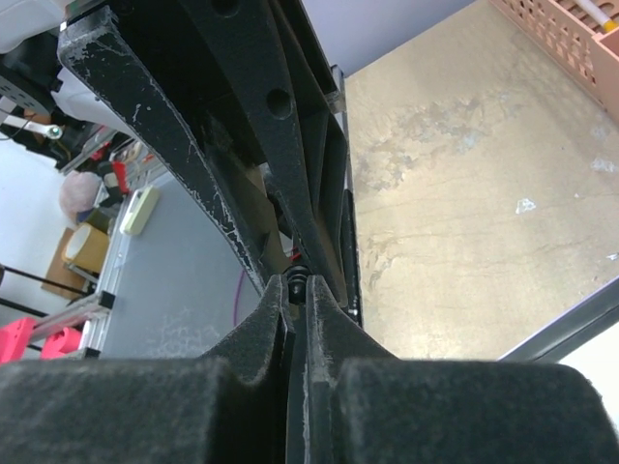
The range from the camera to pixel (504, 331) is 13.8in.
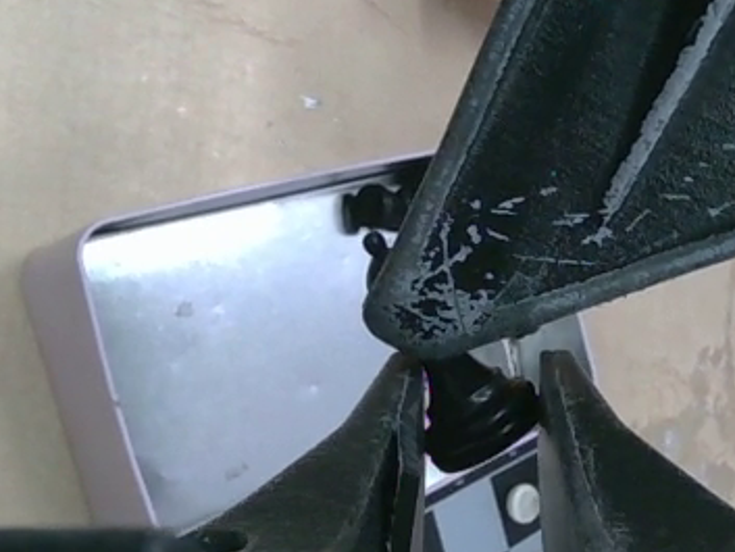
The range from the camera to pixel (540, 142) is 4.5in.
